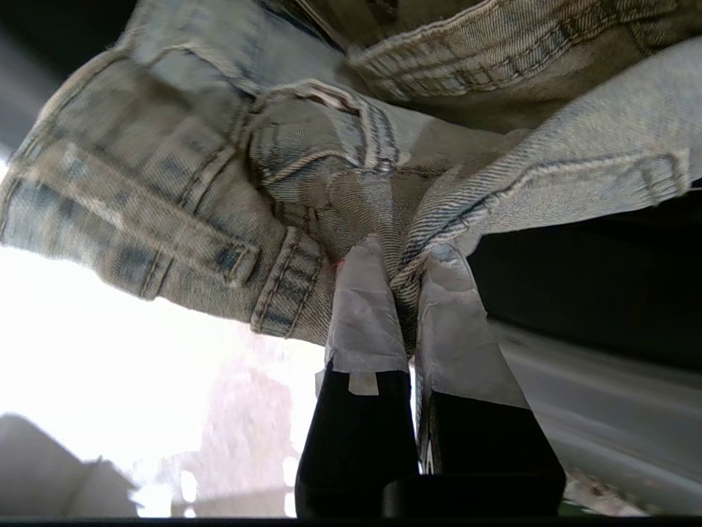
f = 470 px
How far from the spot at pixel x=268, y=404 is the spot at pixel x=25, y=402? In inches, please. It's about 11.5 in.
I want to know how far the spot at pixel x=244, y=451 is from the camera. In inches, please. About 25.1 in from the camera.
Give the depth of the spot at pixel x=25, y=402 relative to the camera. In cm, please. That's 57.6 cm.
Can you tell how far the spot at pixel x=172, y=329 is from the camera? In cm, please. I'd estimate 62.6 cm.
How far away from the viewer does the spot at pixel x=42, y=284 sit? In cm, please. Close to 59.0 cm.
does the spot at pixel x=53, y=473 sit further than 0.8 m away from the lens No.
